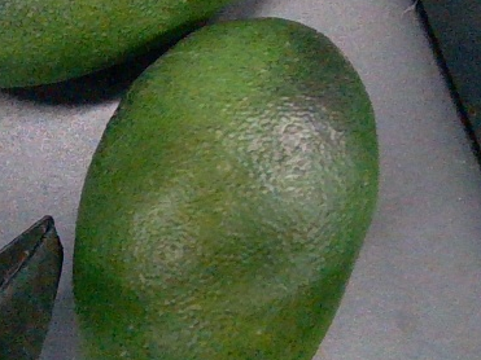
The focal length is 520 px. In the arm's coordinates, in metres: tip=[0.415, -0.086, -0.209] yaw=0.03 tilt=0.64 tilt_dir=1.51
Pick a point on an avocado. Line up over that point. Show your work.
Avocado: at (227, 227)
Where the gripper would land: (262, 230)
Error right in the picture ~ -0.008 m
Error up in the picture ~ 0.002 m
Picture right, in the arm's axes = (cos(yaw), sin(yaw)) = (cos(0.03), sin(0.03)) = (1.000, 0.030)
Picture up, in the arm's axes = (-sin(yaw), cos(yaw)) = (-0.030, 1.000)
Move = error right * picture right + error up * picture up = -0.008 * (1.000, 0.030) + 0.002 * (-0.030, 1.000) = (-0.008, 0.002) m
New position = tip + move = (0.415, -0.086) + (-0.008, 0.002) = (0.407, -0.084) m
Distance to move = sqrt((-0.008)**2 + 0.002**2) = 0.008 m
Lined up already (within 0.02 m)? 0.008 < 0.02, so yes
